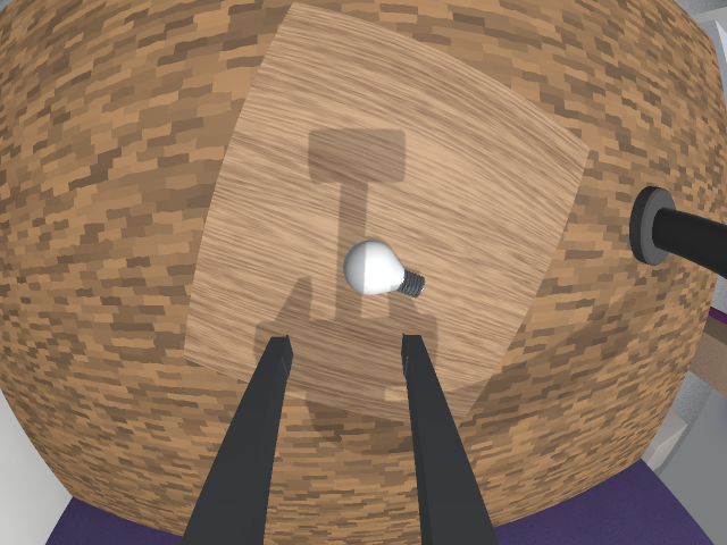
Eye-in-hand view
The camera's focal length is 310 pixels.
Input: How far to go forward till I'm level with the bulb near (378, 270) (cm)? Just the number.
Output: 6.4
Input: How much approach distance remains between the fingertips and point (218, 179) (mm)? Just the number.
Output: 110
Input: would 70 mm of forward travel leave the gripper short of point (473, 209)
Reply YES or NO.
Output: YES
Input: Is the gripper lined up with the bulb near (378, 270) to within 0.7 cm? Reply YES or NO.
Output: NO
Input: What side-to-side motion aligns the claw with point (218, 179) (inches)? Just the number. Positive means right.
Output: -3.8
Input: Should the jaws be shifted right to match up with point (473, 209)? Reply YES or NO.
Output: YES
